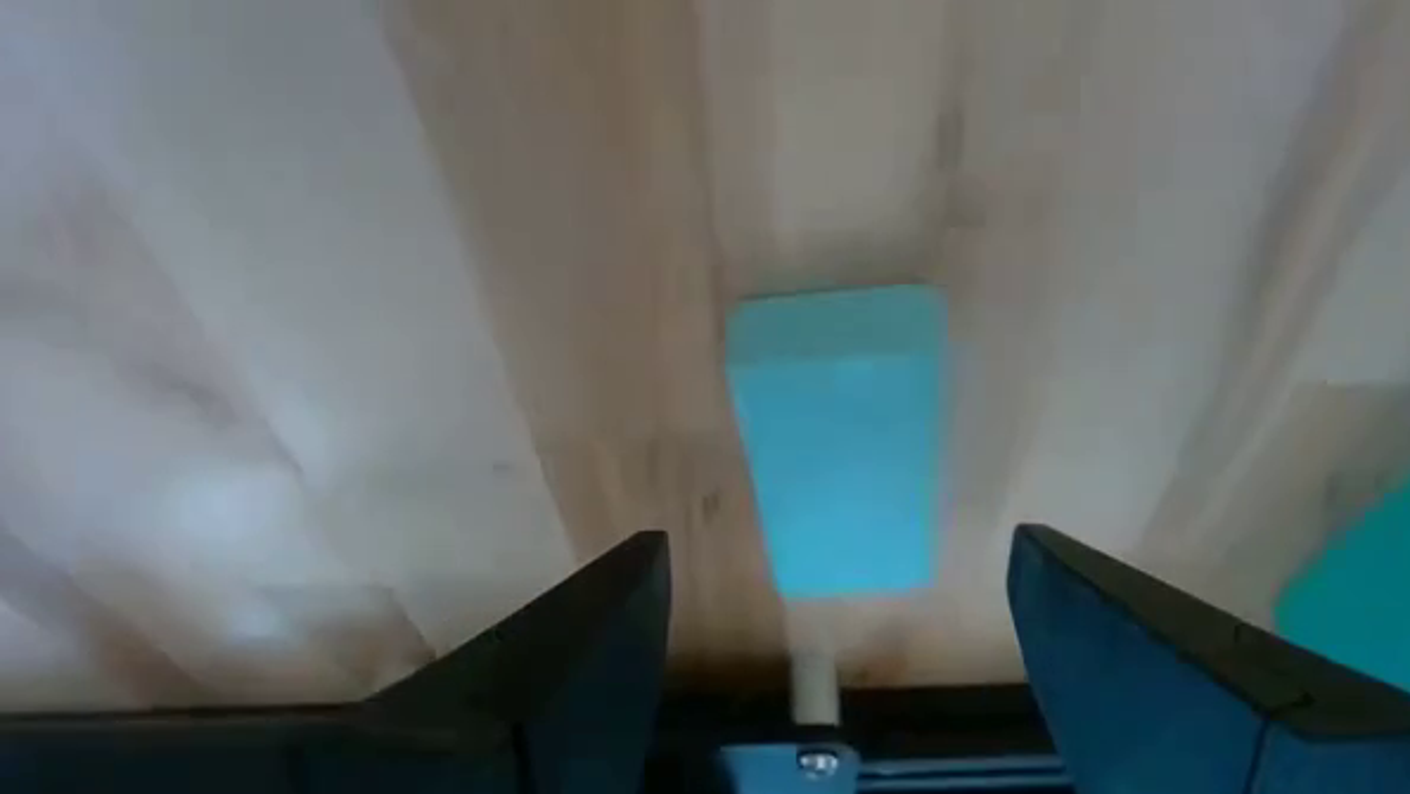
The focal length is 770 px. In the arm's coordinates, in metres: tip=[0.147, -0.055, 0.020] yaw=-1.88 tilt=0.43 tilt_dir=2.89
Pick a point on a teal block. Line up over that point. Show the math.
Teal block: at (835, 354)
Going straight down, the gripper lands at: (827, 448)
Error right in the image ≈ 0.000 m
Error up in the image ≈ 0.019 m
Image right, in the arm's axes = (cos(yaw), sin(yaw)) = (cos(-1.88), sin(-1.88)) = (-0.304, -0.953)
Image up, in the arm's axes = (-sin(yaw), cos(yaw)) = (0.953, -0.304)
Move = error right × image right + error up × image up = 0.000 × (-0.304, -0.953) + 0.019 × (0.953, -0.304) = (0.018, -0.006) m
New position = tip + move = (0.147, -0.055) + (0.018, -0.006) = (0.165, -0.061) m
Distance to move = √(0.018² + (-0.006)²) = 0.019 m
Lined up before the move (within 0.02 m)? 0.019 < 0.02, so yes
